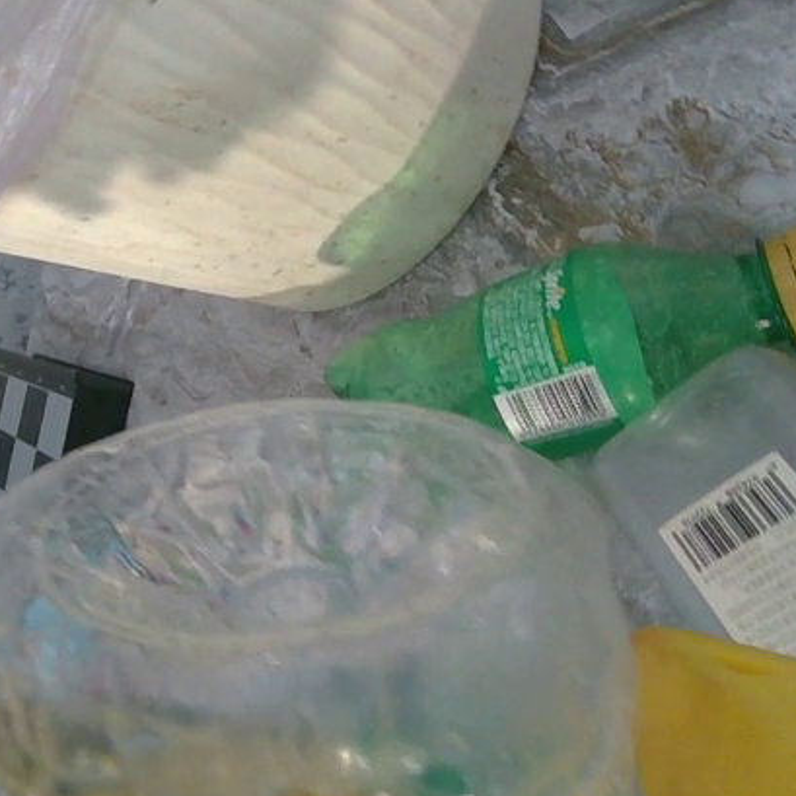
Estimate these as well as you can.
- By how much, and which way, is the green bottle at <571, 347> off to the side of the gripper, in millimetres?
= right by 77
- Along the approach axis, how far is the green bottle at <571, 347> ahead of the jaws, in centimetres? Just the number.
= 12.5
